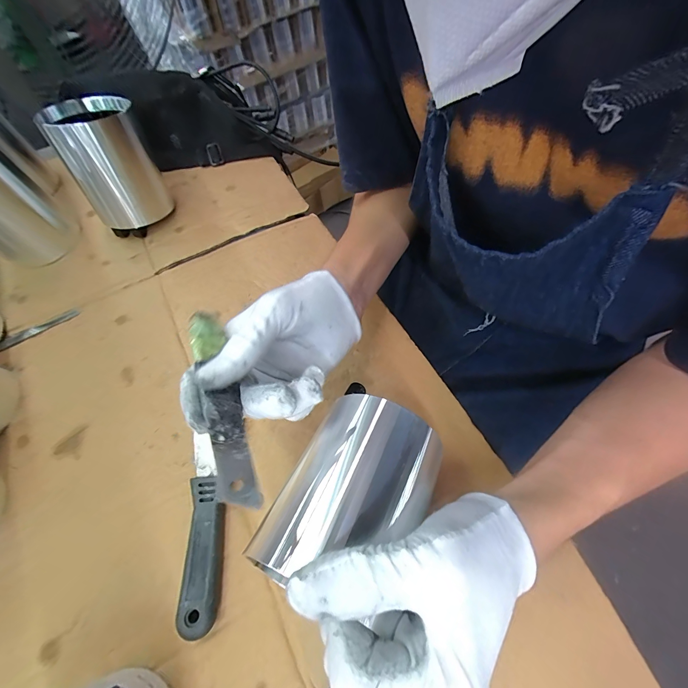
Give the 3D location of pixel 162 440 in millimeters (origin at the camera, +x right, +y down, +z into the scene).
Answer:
(-161, 86, 286)

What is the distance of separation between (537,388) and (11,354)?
1.866 feet

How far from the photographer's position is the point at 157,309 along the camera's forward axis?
1.167 feet

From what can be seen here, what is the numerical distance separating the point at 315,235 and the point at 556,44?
10.42 inches

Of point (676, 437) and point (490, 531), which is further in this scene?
point (676, 437)

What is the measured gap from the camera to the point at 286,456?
0.890ft

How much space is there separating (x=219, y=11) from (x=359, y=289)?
4.646 feet

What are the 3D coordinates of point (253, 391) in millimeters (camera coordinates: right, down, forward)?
(-50, 27, 178)

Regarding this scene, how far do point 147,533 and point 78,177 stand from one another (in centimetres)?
38.4

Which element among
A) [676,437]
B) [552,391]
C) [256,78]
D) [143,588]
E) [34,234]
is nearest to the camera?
[676,437]

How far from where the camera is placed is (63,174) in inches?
19.12

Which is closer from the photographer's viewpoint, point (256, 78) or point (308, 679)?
point (308, 679)

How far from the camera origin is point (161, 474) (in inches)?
10.80

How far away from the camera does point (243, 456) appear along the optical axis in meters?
0.158

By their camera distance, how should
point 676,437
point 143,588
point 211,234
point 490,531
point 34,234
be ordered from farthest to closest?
point 34,234 → point 211,234 → point 143,588 → point 676,437 → point 490,531

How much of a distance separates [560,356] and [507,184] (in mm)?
202

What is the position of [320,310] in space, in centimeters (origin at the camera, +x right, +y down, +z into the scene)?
(-1.6, -2.3, 22.1)

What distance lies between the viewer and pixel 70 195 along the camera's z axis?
1.531 ft

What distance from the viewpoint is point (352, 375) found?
12.05 inches

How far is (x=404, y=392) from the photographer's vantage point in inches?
11.66

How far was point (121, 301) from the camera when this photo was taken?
367mm

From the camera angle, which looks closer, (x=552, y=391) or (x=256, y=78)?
(x=552, y=391)

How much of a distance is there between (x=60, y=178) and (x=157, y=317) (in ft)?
1.109
